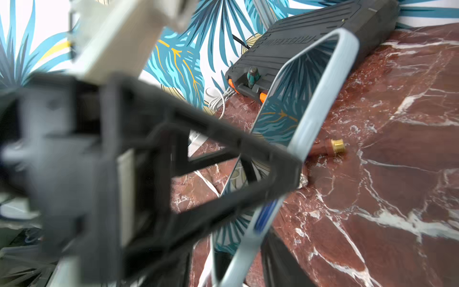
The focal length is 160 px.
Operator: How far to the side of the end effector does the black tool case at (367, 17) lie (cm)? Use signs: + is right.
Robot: +25.2
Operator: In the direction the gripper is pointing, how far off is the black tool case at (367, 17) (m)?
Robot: 0.290
